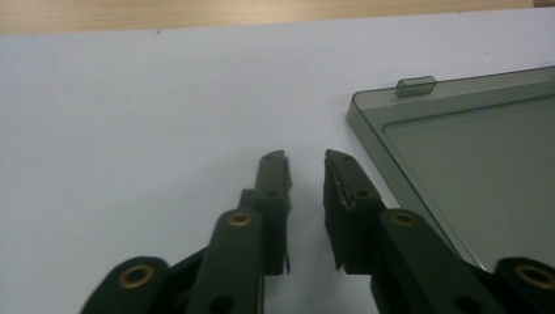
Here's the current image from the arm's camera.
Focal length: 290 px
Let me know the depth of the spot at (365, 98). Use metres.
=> Roughly 0.13 metres.
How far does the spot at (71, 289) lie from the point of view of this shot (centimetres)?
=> Roughly 9 centimetres.
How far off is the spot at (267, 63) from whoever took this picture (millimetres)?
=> Roughly 150 millimetres.
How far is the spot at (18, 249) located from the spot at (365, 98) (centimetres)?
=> Roughly 15 centimetres.
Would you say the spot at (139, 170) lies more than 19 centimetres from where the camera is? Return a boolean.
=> False
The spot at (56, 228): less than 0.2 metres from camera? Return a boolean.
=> True
